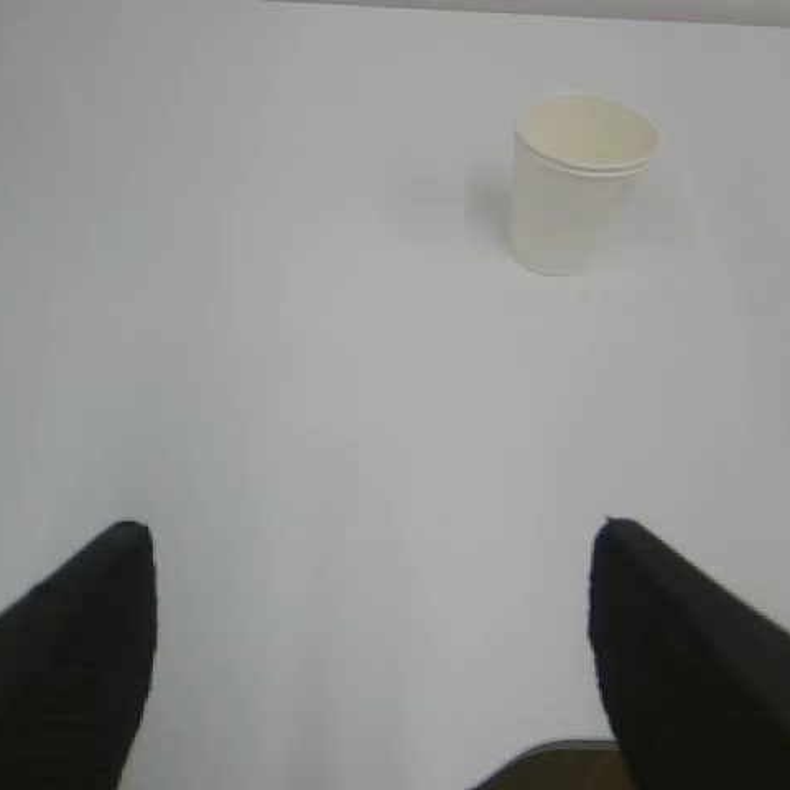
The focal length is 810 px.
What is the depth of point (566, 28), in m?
0.660
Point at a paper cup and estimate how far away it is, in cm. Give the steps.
Pixel: (583, 144)
Opposite edges: (516, 154), (619, 209)
Span in the image = √((619 - 516)² + (209 - 154)²) = 117 px
Physical span ≈ 6.4 cm
Depth = focal length · physical span / span in the image = 810 · 6.4 / 117 = 44.3 cm
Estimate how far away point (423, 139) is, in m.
0.562
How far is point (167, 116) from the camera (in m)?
0.564
